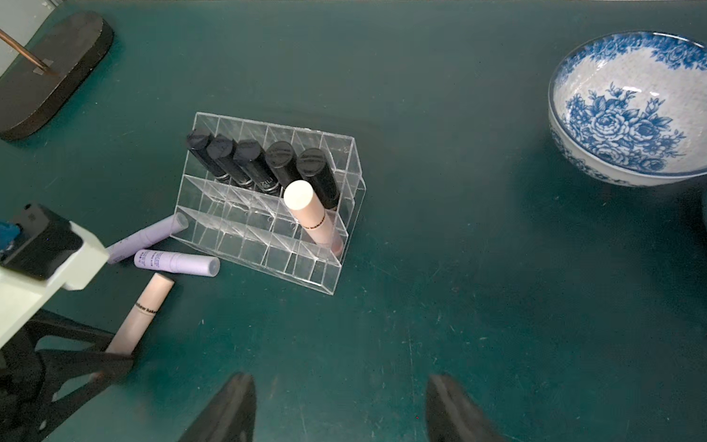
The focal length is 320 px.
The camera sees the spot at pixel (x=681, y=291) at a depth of 9.2 in.
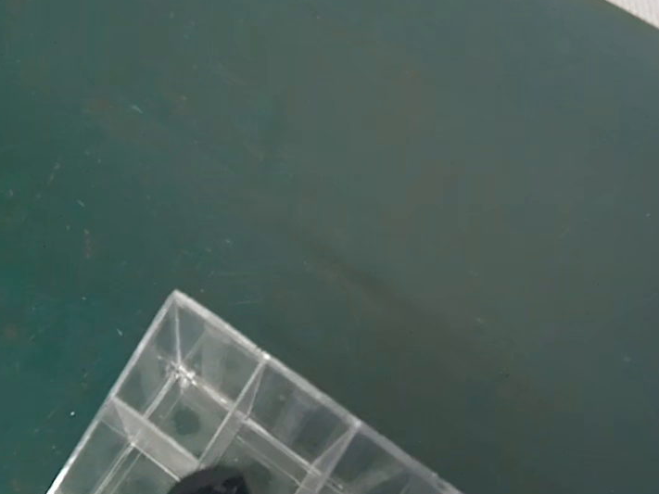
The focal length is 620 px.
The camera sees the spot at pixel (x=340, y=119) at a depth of 10.4 in.
